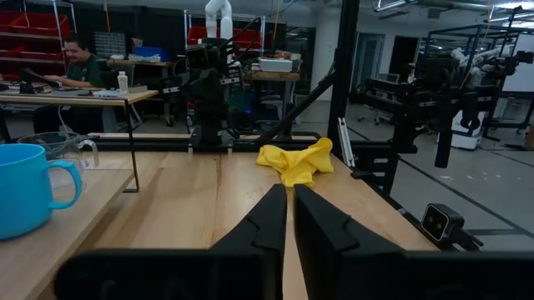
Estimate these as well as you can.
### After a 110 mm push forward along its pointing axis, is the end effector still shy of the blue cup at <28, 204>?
yep

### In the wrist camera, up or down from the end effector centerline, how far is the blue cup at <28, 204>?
Moving 107 mm down aligns it.

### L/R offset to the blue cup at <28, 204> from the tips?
That's 291 mm to the left.

